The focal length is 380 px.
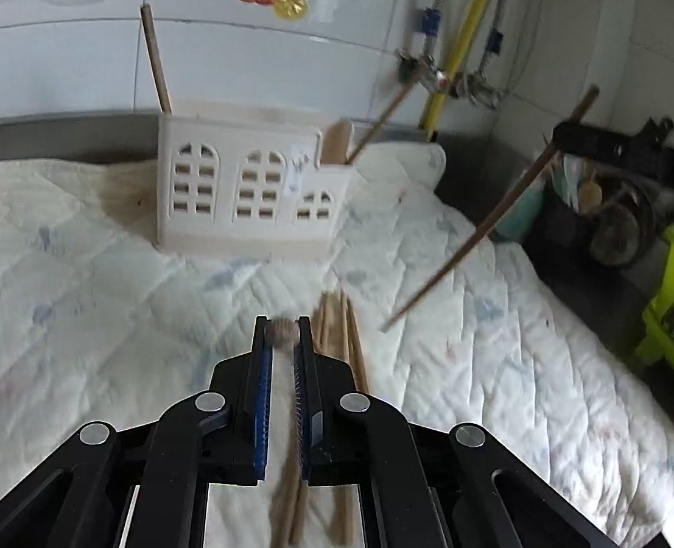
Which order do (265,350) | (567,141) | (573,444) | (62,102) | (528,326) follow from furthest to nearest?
(528,326)
(62,102)
(573,444)
(567,141)
(265,350)

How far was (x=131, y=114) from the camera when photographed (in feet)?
1.126

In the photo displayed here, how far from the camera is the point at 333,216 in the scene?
0.394 meters

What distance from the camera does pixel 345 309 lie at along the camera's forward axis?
0.348 metres

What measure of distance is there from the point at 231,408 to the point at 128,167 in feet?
1.175

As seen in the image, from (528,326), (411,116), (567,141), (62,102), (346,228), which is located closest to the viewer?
(567,141)

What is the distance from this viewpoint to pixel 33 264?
270mm

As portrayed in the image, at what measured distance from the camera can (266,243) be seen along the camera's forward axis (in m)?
0.377

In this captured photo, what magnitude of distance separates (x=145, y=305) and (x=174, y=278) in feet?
0.142

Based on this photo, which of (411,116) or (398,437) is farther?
(411,116)

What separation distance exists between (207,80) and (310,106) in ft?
0.481

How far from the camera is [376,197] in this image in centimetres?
56.5

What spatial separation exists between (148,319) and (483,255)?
1.409 feet

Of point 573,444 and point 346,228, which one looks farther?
point 346,228

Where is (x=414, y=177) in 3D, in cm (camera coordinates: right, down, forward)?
(13.2, -15.7, 59.9)

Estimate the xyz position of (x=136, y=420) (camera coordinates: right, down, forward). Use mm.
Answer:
(-126, 100, 207)

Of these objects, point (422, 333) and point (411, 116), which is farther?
point (411, 116)

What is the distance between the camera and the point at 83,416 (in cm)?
19.2

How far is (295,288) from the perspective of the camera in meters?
0.360

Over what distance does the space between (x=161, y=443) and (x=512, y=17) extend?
778 mm

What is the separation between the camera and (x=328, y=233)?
40.4 cm

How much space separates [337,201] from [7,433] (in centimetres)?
35.9

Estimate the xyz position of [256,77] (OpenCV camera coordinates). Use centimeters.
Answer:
(-9.3, -23.8, 40.5)
